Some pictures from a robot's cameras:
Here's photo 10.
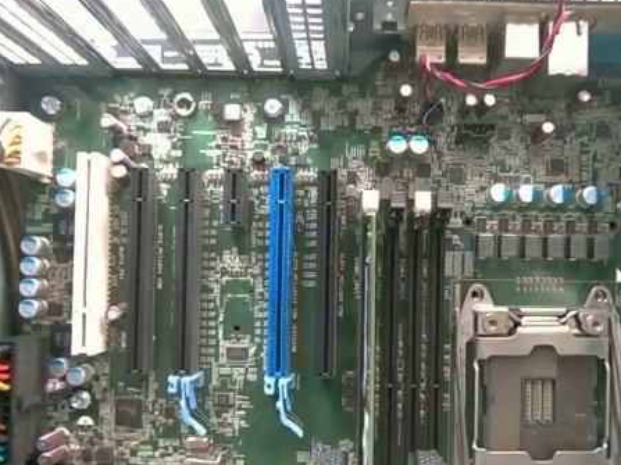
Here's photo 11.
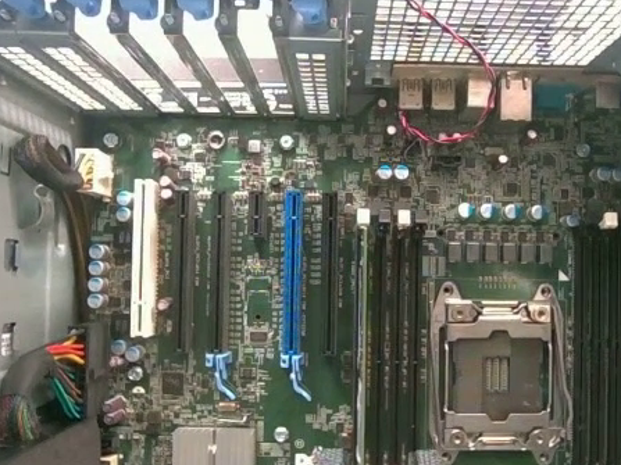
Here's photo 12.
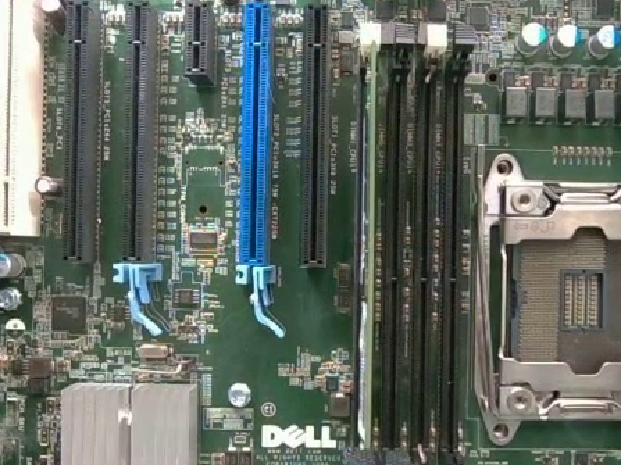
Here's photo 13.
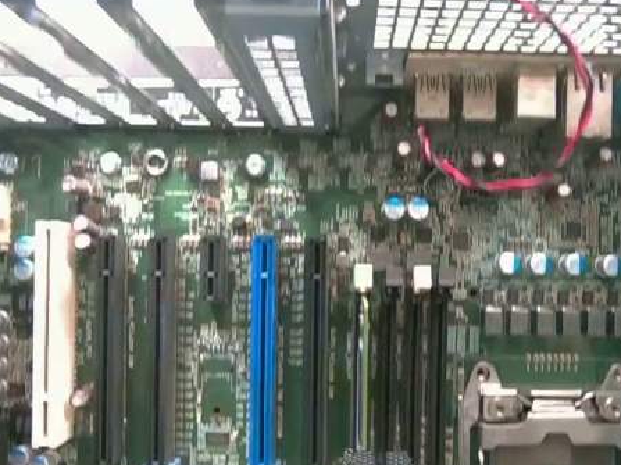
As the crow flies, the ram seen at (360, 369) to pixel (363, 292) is 3.0 cm.
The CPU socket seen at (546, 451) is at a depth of 20.7 cm.
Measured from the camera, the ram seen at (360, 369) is 19.1 cm away.
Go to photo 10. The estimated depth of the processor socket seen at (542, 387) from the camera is 23.3 cm.
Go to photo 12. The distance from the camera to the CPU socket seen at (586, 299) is 18.6 cm.
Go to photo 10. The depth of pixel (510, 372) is 23.3 cm.
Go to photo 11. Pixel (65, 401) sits 27.9 cm from the camera.
